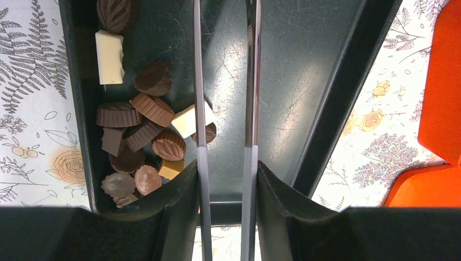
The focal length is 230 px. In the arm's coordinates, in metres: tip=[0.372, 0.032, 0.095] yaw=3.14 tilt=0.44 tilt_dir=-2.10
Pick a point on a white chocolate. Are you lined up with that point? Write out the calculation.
White chocolate: pixel (109, 41)
Going straight down, the gripper lands at: (211, 117)
Error right in the image ≈ -0.069 m
Error up in the image ≈ 0.067 m
Image right, in the arm's axes = (cos(yaw), sin(yaw)) = (cos(3.14), sin(3.14)) = (-1.000, 0.002)
Image up, in the arm's axes = (-sin(yaw), cos(yaw)) = (-0.002, -1.000)
Move = error right × image right + error up × image up = -0.069 × (-1.000, 0.002) + 0.067 × (-0.002, -1.000) = (0.069, -0.067) m
Goal = tip + move = (0.372, 0.032) + (0.069, -0.067) = (0.441, -0.035) m
Distance to move = √(0.069² + (-0.067)²) = 0.096 m
Lined up (within 0.02 m)? 0.096 ≥ 0.02, so no
